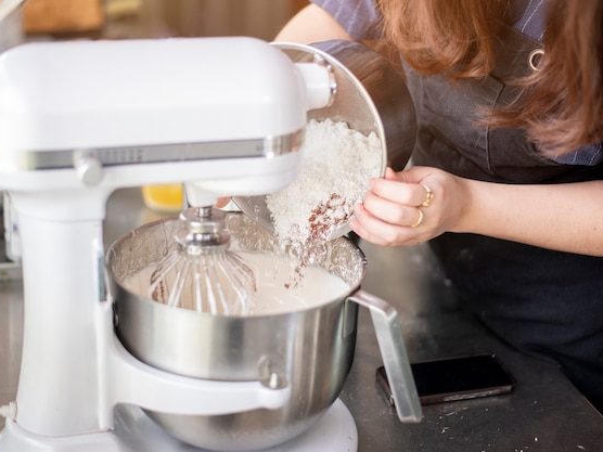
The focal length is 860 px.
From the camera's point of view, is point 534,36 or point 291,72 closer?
point 291,72

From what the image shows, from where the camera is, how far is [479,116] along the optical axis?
1.14 m

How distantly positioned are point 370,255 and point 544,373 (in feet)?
1.27

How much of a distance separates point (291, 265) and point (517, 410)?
1.09 ft

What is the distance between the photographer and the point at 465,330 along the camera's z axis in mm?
1221

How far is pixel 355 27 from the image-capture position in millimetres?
1308

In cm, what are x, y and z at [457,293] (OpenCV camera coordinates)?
(24, 10, 133)

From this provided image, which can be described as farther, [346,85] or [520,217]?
[520,217]

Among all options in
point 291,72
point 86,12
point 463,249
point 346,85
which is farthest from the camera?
point 86,12

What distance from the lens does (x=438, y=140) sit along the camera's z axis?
4.27ft

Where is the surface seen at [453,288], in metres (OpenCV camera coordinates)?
(0.24, 0.10, 1.34)

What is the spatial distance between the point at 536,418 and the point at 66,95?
2.21 ft

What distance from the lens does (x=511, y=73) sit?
1.13m

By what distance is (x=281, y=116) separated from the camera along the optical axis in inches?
28.5

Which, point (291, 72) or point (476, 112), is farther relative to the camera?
point (476, 112)

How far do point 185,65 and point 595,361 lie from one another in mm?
833

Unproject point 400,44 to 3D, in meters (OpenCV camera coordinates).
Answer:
(0.12, -0.23, 1.06)

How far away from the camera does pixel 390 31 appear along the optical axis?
1076 mm

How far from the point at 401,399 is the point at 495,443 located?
0.81ft

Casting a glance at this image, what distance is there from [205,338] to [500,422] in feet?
1.40

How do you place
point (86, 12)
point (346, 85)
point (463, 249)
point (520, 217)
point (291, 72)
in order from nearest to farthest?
point (291, 72)
point (346, 85)
point (520, 217)
point (463, 249)
point (86, 12)

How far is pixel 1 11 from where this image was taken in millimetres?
1030

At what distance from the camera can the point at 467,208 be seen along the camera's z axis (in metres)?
1.02
